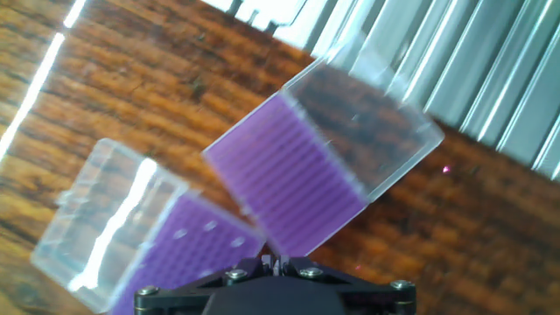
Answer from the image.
[INFO] depth at the lighter purple holder seen at (179, 254): 328 mm
[INFO] the darker purple rack seen at (284, 183) z-depth: 328 mm
[INFO] distance from camera to the surface at (432, 138): 358 mm
[INFO] the surface at (351, 197) depth value: 327 mm
[INFO] depth reading for the surface at (66, 122): 371 mm
[INFO] depth at the surface at (258, 138): 328 mm
[INFO] 3D distance between the darker purple rack seen at (284, 183) and the lighter purple holder seen at (179, 254): 105 mm
